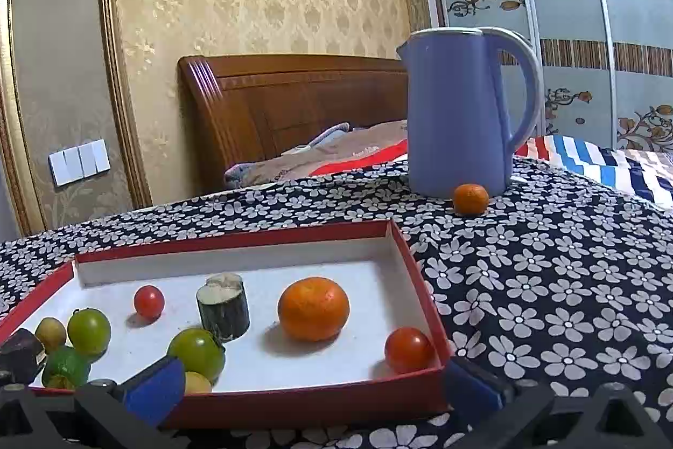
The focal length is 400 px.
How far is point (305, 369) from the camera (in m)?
0.232
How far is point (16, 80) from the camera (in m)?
0.752
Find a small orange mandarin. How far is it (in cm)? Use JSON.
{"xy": [470, 199], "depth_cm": 43.5}
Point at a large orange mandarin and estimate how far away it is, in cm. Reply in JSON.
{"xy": [313, 308], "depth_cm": 24.2}
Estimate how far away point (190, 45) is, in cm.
121.7
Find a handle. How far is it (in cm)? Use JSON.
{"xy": [531, 90], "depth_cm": 44.3}
